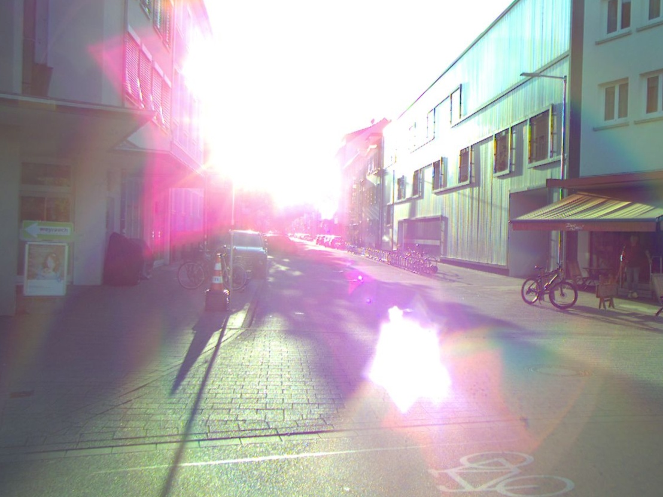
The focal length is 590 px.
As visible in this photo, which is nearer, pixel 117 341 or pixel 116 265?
pixel 117 341

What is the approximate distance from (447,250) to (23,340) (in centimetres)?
3028

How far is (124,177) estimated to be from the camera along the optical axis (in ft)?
55.6

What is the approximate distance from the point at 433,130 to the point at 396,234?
14112mm

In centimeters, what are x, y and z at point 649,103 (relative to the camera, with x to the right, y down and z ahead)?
(993, -435, 1845)

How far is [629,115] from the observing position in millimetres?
19019

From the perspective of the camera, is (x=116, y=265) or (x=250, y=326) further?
(x=116, y=265)

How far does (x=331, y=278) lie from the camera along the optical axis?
22.7 metres

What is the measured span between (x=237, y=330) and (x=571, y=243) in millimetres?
15085

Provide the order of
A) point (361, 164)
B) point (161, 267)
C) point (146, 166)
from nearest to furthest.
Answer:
point (146, 166), point (161, 267), point (361, 164)

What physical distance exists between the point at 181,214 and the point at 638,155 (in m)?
18.6

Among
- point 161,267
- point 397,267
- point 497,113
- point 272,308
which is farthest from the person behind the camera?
point 397,267

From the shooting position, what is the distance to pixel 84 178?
566 inches

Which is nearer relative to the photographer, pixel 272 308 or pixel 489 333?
pixel 489 333

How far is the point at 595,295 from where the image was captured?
17.3 metres

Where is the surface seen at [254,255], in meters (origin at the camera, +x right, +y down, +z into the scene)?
(-2.68, 0.23, 20.56)

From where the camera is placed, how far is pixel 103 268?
14822mm

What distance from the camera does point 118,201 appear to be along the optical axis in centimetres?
1618

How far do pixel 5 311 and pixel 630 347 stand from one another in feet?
32.3

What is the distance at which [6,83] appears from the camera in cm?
968

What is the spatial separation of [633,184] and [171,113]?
707 inches

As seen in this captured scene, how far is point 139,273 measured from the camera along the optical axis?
598 inches

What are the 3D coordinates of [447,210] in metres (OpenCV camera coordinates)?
(7.09, -2.22, 36.02)
